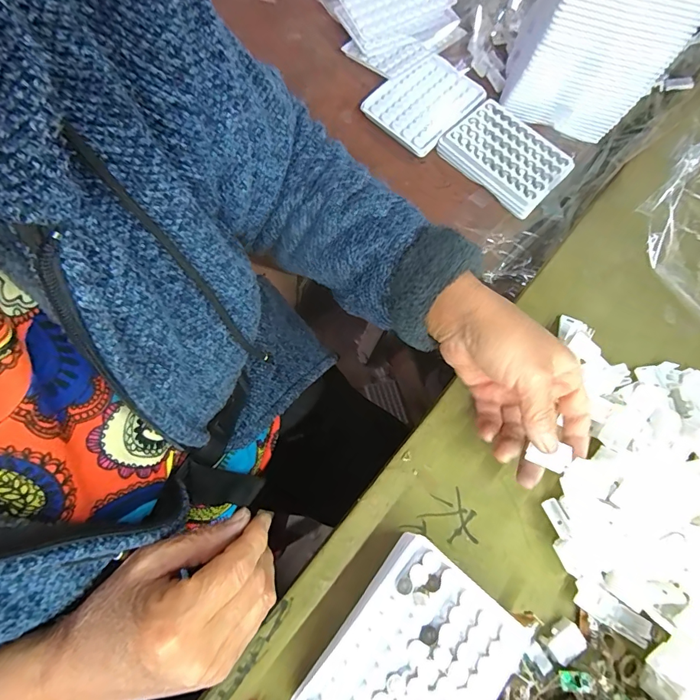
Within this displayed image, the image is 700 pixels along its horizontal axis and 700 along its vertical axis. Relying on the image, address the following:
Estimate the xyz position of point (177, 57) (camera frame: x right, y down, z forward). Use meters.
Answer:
(-0.076, -0.128, 0.182)

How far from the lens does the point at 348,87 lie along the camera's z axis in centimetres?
49.3

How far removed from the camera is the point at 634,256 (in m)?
0.405

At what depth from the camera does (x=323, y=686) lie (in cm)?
25.3

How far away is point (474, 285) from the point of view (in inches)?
11.06

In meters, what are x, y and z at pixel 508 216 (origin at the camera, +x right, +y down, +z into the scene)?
(0.173, -0.147, 0.457)

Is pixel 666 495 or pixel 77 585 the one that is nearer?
pixel 77 585

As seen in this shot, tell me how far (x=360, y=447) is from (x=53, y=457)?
35.5 centimetres

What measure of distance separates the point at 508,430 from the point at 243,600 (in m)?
0.211

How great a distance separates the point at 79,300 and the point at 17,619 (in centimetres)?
17.4

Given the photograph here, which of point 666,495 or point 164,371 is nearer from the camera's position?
point 164,371

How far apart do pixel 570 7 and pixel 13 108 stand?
1.498 feet

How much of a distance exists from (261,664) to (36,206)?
29.6cm

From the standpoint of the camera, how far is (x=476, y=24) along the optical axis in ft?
1.691

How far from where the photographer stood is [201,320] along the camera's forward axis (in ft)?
0.859

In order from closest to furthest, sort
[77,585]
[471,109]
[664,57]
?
1. [77,585]
2. [664,57]
3. [471,109]

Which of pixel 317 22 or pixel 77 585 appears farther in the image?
pixel 317 22

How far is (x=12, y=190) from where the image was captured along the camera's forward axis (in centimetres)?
13.9

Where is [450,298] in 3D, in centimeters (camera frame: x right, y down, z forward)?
(6.7, -3.4, 27.9)

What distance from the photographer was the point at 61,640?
21.8cm

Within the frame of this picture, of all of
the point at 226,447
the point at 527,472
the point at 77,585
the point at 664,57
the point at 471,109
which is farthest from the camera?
the point at 471,109

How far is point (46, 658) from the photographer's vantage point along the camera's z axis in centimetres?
21.4

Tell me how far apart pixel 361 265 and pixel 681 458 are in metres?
0.280
